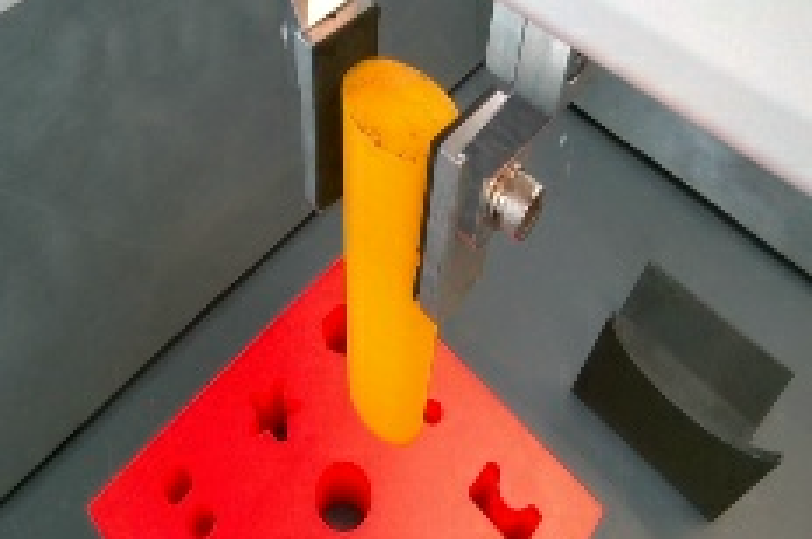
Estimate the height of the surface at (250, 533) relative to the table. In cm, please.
4.9

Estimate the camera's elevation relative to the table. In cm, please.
37.4

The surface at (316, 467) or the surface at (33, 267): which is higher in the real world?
surface at (33, 267)

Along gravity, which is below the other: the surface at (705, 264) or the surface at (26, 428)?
surface at (705, 264)

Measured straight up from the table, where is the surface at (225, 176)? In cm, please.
5.2

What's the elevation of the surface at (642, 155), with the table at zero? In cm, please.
0.0

